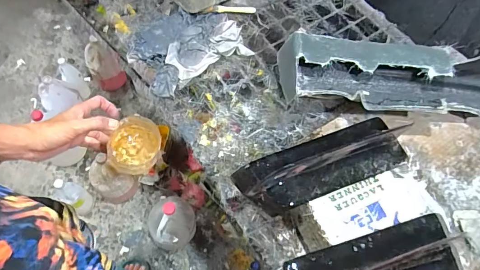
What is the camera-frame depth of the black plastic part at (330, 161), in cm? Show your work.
Edges: (240, 191), (406, 125)
Real size parallel to the image plane ≈ 28.2 cm
Size in the image = √((406 − 240)² + (191 − 125)²) = 179 px
Focal length ≈ 340 px
Depth = focal length × real size ÷ size in the image = 340 × 28.2 ÷ 179 = 53.6 cm
